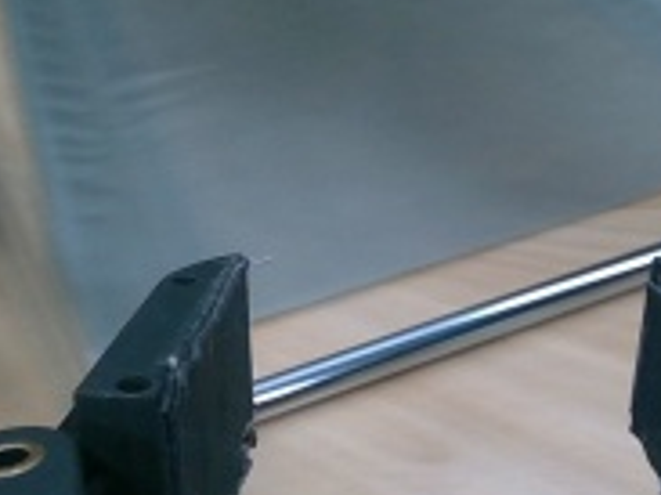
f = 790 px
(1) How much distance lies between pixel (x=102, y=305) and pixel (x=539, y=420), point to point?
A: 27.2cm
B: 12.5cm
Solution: B
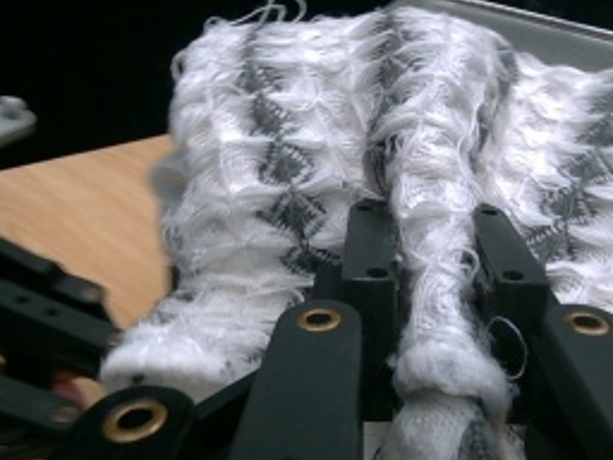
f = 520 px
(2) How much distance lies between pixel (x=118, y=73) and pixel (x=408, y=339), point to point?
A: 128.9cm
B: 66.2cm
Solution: A
